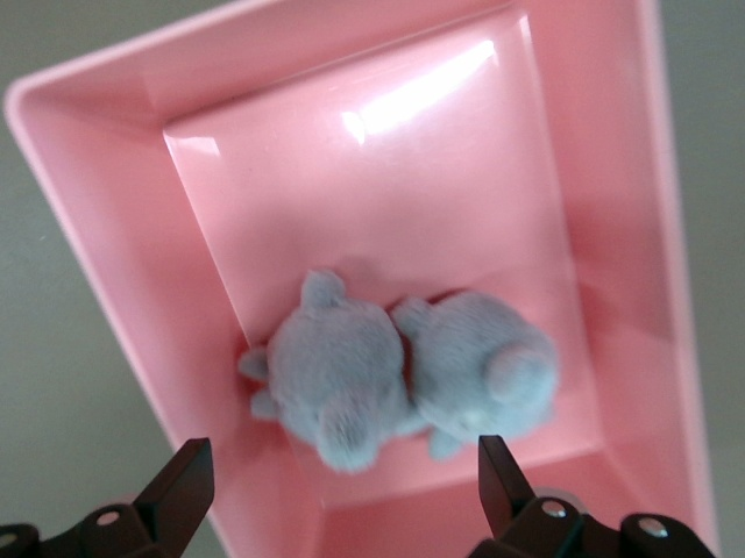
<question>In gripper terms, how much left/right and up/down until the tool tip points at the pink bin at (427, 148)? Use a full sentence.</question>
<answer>Lining the jaws up with the pink bin at (427, 148) requires a translation of 4.3 cm to the right and 12.5 cm up.</answer>
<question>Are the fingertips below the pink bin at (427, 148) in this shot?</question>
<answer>Yes.</answer>
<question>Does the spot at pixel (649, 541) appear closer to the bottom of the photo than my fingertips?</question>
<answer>Yes.</answer>
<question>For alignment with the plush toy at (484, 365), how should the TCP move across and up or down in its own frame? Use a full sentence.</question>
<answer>The alignment correction needed for the plush toy at (484, 365) in the tool frame is 6.7 cm to the right and 0.9 cm up.</answer>
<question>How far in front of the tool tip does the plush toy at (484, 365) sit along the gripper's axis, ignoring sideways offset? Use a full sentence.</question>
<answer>The gripper's remaining advance to be level with the plush toy at (484, 365) is 6.5 cm.</answer>
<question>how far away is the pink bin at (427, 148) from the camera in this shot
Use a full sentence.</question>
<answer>The distance between the lens and the pink bin at (427, 148) is 26.2 cm.</answer>
